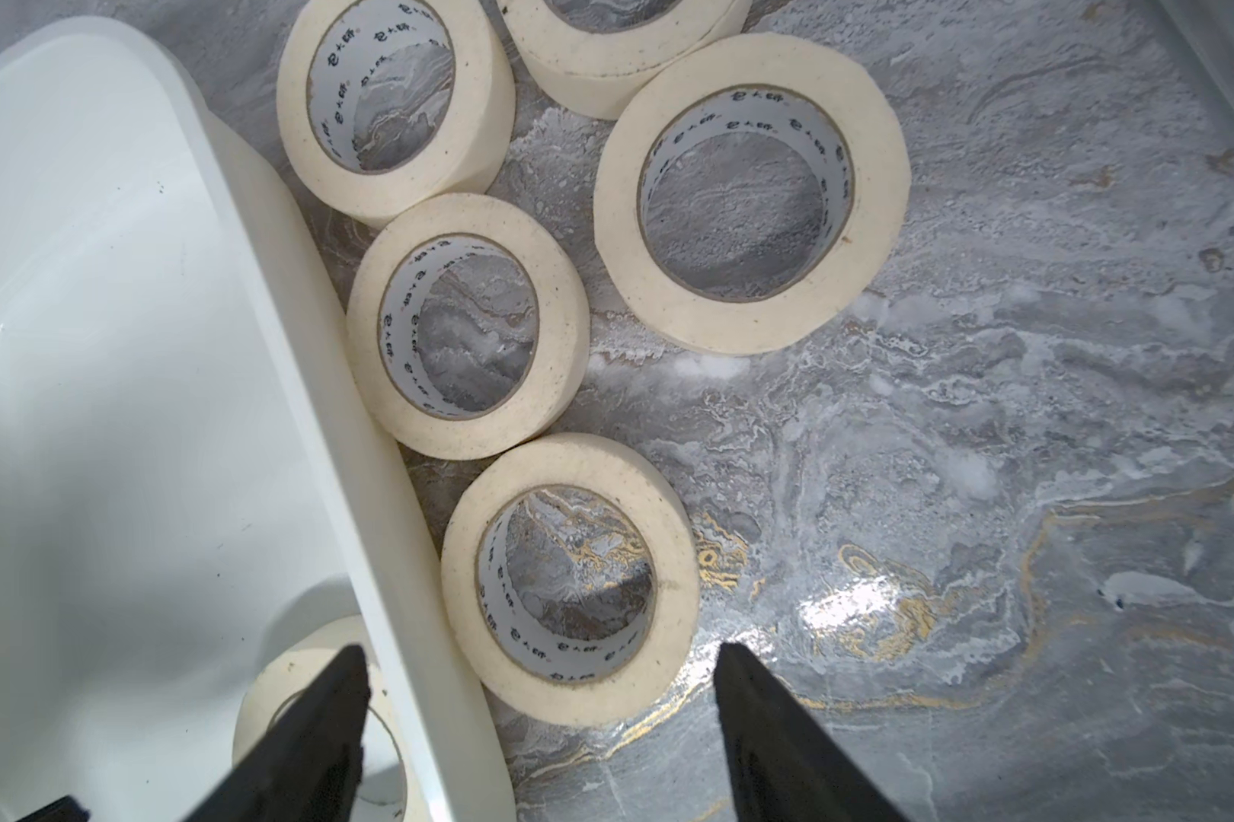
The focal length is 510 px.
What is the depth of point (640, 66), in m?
0.21
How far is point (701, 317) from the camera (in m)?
0.21
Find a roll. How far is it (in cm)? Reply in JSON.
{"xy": [395, 0], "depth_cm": 24.9}
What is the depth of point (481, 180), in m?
0.26
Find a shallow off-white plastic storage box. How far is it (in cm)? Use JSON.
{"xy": [126, 495], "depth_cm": 32.3}
